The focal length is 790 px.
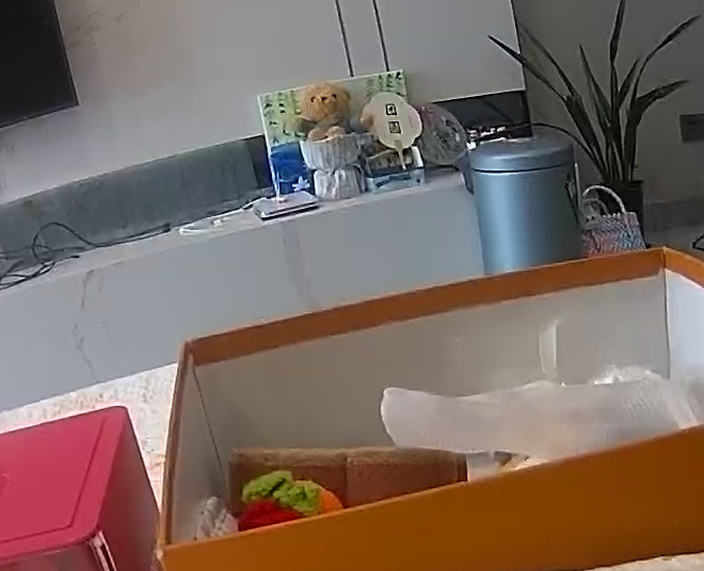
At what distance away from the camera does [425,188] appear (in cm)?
192.4

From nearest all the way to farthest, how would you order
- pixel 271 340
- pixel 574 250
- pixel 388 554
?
pixel 388 554
pixel 271 340
pixel 574 250

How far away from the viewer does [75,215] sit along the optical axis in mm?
2006

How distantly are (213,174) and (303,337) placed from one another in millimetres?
1690

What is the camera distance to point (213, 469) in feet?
1.34

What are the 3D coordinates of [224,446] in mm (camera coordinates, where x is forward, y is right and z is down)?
(441, -72, 90)

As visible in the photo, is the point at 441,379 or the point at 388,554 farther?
the point at 441,379

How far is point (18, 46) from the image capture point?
5.822ft

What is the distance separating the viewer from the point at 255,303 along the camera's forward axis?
1.89 meters

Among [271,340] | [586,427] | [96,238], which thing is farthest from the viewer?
[96,238]

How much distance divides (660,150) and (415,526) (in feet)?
7.54

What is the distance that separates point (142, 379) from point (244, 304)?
1.18 metres

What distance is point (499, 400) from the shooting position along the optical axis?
34.0cm

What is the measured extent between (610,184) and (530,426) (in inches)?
72.89

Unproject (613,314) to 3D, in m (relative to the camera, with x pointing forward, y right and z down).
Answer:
(0.455, 0.153, 0.013)

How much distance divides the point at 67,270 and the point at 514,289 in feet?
5.24

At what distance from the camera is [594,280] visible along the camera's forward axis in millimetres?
451

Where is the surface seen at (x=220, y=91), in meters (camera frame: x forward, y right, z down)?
(2.009, -0.328, -0.509)

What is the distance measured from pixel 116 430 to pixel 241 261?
5.109ft

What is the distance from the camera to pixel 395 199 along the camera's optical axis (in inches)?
74.69

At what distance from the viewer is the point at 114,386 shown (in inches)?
28.09

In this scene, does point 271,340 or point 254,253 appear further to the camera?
point 254,253

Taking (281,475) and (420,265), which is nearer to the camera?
(281,475)
